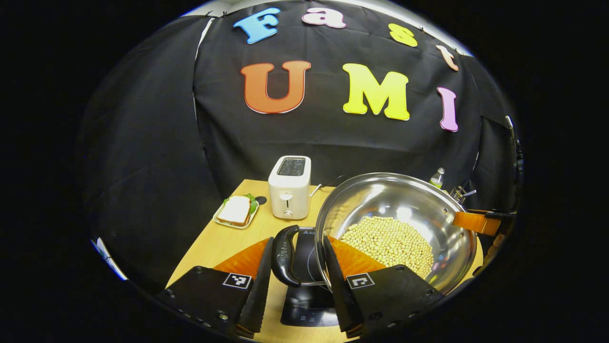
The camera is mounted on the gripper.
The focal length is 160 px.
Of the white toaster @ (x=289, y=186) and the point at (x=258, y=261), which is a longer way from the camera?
white toaster @ (x=289, y=186)
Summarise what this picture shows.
A gripper holds the handle of a metal pan of pale yellow bean-like pieces over a wooden table with a toaster and a sandwich, in front of a dark backdrop with colourful letters.
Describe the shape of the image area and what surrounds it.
The view is a rounded fisheye image with black around its edges.
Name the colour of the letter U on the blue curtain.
The curtain is black; the U is orange-red.
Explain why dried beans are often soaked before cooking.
Soaking softens dried beans so they cook faster and more evenly.
